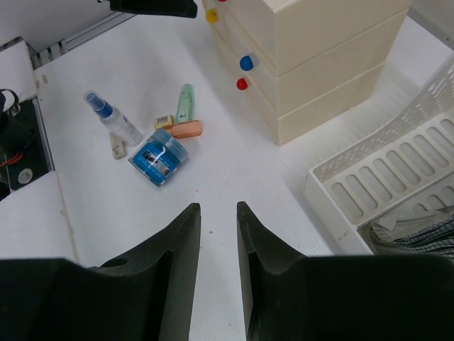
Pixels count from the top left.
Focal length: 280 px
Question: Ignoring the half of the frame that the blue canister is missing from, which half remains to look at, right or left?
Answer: Left.

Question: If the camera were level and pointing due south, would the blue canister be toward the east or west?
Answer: East.

